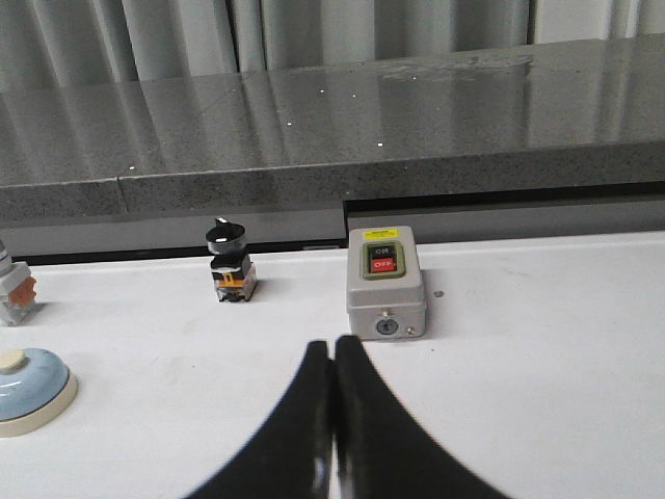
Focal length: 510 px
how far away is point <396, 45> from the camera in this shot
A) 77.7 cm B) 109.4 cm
B)
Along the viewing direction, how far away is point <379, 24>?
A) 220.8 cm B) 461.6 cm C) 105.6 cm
C)
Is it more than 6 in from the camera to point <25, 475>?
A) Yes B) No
A)
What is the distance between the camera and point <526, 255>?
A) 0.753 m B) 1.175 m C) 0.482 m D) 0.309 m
C)
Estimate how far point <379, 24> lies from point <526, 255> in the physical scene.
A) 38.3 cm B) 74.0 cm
B)
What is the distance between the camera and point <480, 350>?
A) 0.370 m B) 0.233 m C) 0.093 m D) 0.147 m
A)
